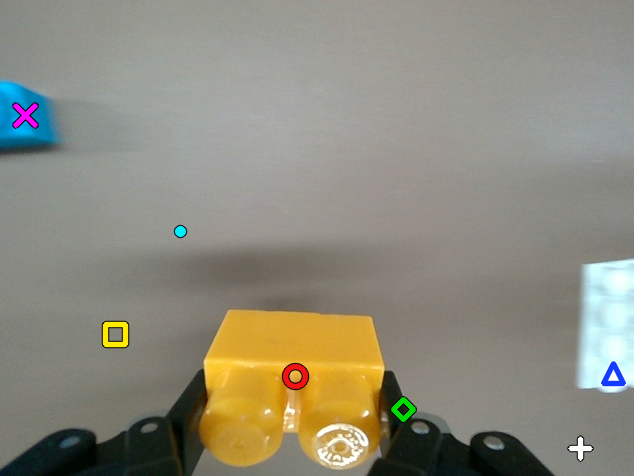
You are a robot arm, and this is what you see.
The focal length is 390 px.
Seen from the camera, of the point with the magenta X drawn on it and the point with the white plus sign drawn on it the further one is the point with the white plus sign drawn on it.
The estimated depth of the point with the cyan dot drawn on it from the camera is 11 inches.
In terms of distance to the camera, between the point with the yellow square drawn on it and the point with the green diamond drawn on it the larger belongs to the point with the yellow square drawn on it.
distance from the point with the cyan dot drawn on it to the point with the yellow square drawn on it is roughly 4 inches
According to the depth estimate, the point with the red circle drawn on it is 5 inches from the camera.
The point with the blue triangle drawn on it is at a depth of 15 inches.
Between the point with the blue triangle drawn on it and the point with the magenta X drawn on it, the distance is 21 inches.
